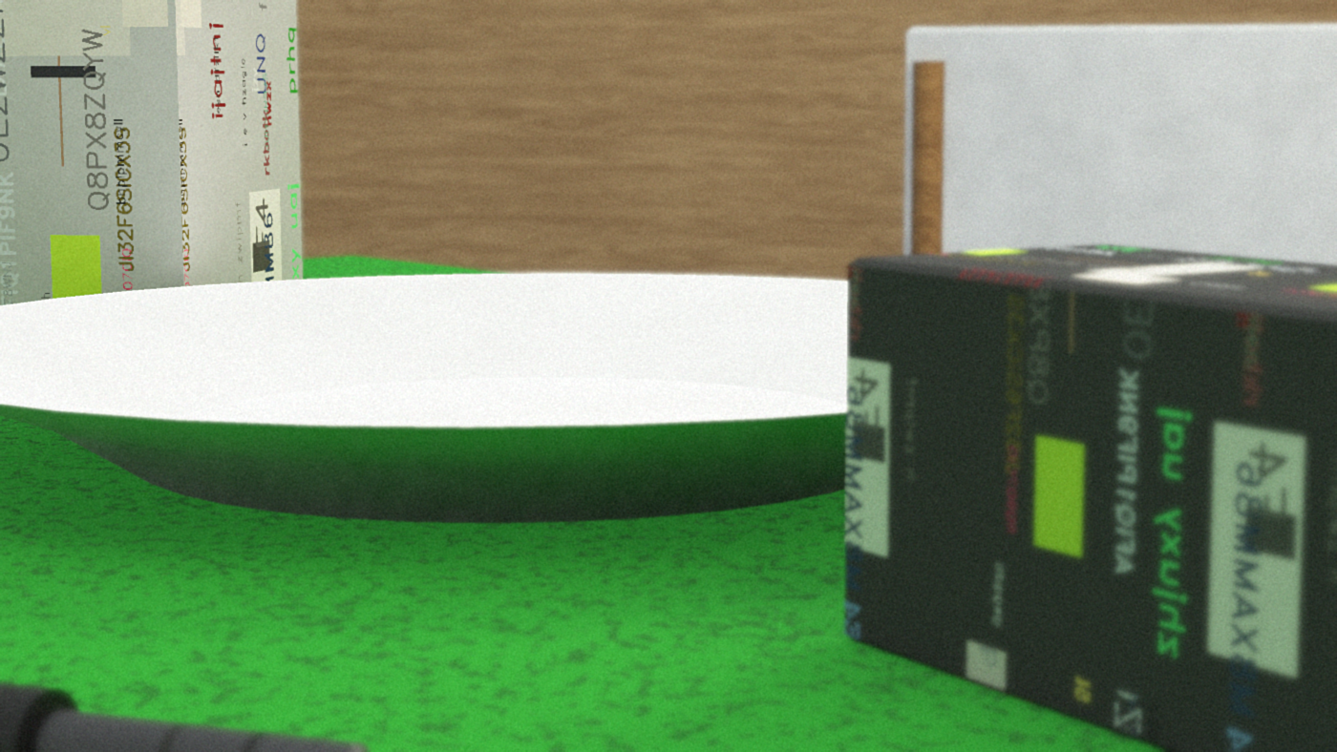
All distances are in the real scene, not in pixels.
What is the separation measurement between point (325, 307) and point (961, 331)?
243 mm

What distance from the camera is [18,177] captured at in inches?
17.86

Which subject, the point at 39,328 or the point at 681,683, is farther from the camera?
the point at 39,328

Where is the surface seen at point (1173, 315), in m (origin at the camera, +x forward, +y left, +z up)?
(0.200, -0.044, 0.005)

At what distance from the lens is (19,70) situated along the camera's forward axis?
0.451 meters

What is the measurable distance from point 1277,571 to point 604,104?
380.3 cm

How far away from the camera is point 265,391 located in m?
0.408

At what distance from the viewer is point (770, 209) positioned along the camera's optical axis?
391.6cm

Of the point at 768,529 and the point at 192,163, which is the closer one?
the point at 768,529

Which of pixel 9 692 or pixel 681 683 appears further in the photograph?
pixel 681 683

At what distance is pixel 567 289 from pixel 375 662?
0.760 feet

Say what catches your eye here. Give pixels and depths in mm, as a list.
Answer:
- plate [450,377]: 429 mm

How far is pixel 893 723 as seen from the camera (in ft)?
0.705

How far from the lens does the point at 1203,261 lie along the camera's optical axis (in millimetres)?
235

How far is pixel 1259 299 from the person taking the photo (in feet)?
0.639

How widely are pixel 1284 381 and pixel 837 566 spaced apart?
10.2 cm

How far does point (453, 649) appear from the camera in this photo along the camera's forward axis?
243 millimetres

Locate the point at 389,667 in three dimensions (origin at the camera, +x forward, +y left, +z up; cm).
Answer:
(23.6, 2.9, -3.0)
